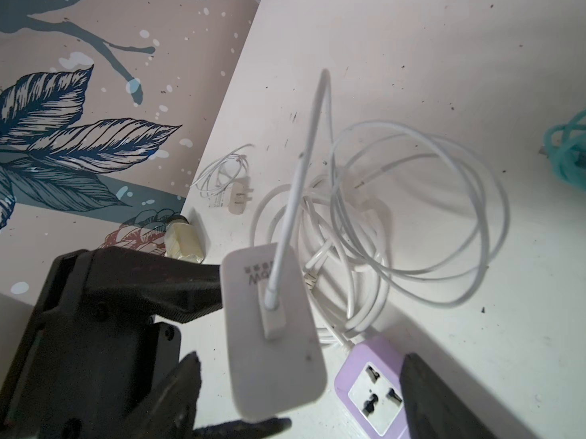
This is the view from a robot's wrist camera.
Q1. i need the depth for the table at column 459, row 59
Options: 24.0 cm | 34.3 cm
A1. 24.0 cm

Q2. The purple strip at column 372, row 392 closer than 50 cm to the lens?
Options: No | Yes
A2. Yes

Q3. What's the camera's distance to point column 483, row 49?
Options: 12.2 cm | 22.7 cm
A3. 22.7 cm

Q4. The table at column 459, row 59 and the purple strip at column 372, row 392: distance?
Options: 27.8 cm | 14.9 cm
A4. 27.8 cm

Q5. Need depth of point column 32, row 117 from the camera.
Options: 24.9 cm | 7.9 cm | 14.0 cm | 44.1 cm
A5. 44.1 cm

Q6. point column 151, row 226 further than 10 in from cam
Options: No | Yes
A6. Yes

